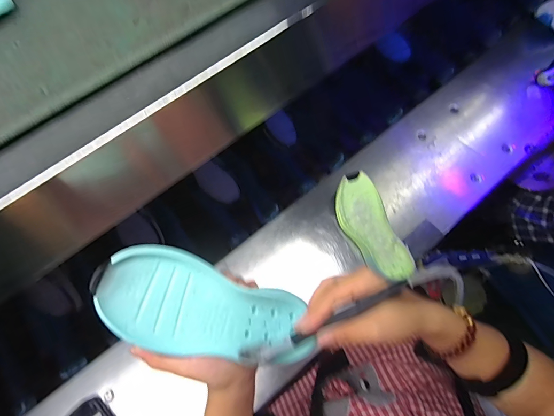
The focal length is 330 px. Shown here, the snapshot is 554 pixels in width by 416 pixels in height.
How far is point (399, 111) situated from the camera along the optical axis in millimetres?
805

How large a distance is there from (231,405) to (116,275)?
0.550 feet

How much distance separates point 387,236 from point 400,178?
0.14 meters

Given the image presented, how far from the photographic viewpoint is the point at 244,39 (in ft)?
0.91

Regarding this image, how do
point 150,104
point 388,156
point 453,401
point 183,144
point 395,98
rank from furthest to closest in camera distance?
point 395,98 → point 388,156 → point 183,144 → point 453,401 → point 150,104

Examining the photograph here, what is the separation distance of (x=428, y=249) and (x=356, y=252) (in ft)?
0.45

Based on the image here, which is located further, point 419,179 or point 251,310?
point 419,179

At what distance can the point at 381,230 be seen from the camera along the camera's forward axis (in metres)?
0.62

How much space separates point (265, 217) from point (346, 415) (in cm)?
43.3

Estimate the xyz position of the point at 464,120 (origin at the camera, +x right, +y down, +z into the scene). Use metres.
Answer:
(0.423, -0.198, 0.737)

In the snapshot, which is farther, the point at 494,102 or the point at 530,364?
the point at 494,102

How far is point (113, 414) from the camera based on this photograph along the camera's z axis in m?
0.56

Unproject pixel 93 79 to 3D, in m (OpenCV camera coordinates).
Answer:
(-0.153, -0.107, 0.282)

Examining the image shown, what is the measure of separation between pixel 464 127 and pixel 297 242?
45.9 centimetres

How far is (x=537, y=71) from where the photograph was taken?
0.77 m

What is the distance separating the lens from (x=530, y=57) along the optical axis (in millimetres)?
798

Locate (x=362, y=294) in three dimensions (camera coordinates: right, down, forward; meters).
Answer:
(0.077, 0.077, 0.297)

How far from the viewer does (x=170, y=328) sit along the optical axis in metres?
0.31

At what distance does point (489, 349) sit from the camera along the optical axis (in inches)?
13.06

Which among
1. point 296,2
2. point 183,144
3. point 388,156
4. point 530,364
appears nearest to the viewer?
point 296,2

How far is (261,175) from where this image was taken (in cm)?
78.0

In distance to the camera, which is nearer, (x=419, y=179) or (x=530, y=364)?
(x=530, y=364)

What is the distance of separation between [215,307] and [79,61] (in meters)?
0.25
